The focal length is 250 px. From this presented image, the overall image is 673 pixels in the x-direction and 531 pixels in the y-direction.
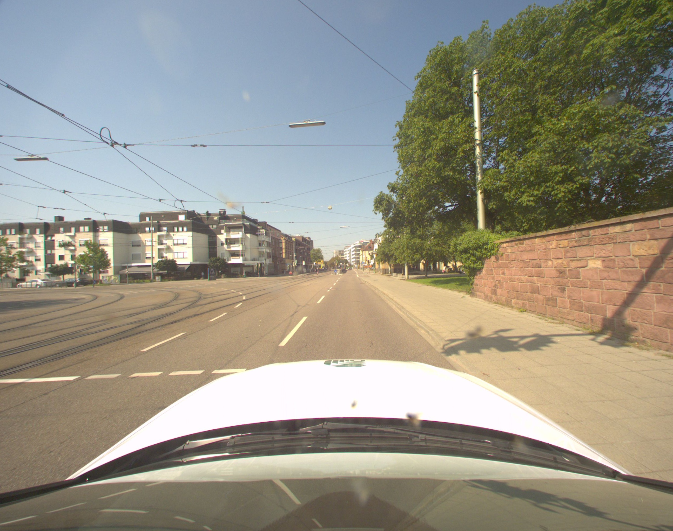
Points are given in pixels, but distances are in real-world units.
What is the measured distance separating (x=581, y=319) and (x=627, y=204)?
50.4 feet

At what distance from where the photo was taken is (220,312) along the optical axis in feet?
32.0

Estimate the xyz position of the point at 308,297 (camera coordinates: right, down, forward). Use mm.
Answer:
(-1736, 1741, 13345)

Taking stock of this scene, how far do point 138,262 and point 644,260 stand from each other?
6869 cm

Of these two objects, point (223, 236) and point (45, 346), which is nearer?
point (45, 346)

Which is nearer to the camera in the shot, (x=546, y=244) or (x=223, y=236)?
(x=546, y=244)

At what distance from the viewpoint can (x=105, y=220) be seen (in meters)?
49.9

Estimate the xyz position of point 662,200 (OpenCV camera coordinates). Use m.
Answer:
(19.70, -3.85, 15.44)

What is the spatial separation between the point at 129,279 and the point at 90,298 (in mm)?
37368

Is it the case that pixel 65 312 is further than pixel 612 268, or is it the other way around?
pixel 65 312

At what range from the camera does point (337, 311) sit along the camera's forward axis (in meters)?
8.74

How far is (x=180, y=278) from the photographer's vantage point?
49.6 meters

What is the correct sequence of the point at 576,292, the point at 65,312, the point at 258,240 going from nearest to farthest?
the point at 576,292, the point at 65,312, the point at 258,240

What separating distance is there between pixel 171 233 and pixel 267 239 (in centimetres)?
2079

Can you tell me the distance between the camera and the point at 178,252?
52989 millimetres

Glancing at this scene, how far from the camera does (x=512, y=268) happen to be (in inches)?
288

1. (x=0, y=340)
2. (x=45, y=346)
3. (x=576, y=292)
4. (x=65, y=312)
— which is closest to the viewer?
(x=576, y=292)

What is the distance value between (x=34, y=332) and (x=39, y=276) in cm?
6707

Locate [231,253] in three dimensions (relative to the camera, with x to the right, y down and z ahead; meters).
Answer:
(-26.38, -2.55, 60.89)

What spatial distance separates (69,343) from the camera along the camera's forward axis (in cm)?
594

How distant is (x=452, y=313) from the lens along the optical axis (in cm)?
708

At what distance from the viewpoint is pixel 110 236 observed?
164ft

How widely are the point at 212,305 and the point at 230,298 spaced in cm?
297
